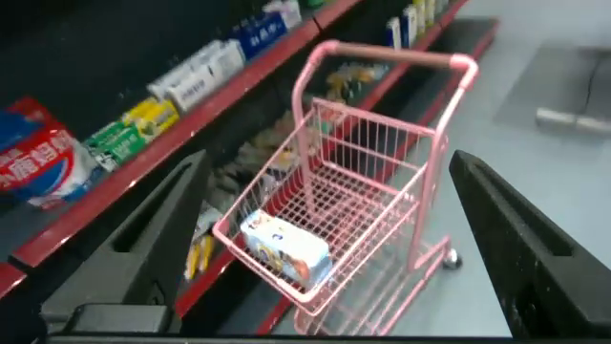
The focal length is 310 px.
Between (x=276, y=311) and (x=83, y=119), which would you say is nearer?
(x=83, y=119)

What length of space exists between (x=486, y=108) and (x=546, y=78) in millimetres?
408

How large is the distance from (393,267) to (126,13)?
49.97 inches

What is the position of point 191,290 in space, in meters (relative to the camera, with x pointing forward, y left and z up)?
(0.912, 0.329, -0.341)

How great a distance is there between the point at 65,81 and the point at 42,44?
0.300 ft

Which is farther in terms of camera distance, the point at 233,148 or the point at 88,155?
the point at 233,148

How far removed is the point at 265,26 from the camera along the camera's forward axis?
2.746 feet

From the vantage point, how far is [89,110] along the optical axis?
84.9 centimetres

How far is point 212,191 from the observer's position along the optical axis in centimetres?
104.2

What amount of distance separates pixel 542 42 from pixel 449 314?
1836mm

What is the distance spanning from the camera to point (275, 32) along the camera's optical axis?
85.7 centimetres

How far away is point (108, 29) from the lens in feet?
2.71

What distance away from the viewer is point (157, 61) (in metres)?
0.94

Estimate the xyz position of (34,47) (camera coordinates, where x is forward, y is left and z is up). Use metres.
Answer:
(0.733, 0.635, 0.299)

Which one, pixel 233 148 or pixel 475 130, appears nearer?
pixel 233 148

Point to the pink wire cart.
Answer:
(382, 57)

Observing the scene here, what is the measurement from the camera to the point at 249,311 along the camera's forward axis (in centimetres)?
123.5

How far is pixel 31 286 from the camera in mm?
842
